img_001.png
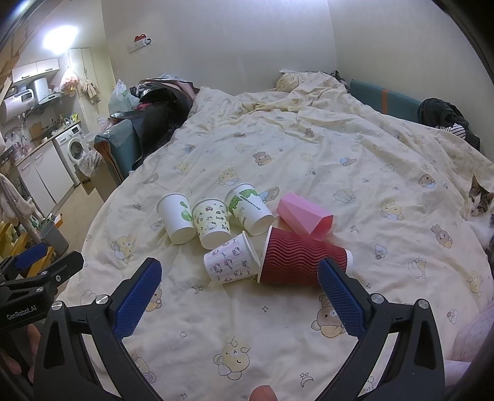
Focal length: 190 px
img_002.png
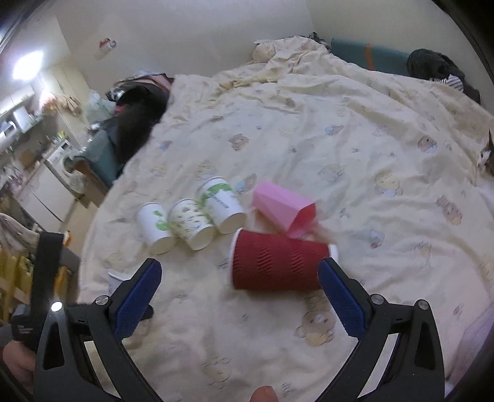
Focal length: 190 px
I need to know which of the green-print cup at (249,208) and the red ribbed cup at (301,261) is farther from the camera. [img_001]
The green-print cup.

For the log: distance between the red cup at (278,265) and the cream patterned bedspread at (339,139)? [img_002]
Approximately 342mm.

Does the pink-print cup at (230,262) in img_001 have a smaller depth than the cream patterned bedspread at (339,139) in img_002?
Yes.

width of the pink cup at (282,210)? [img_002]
Approximately 59mm.

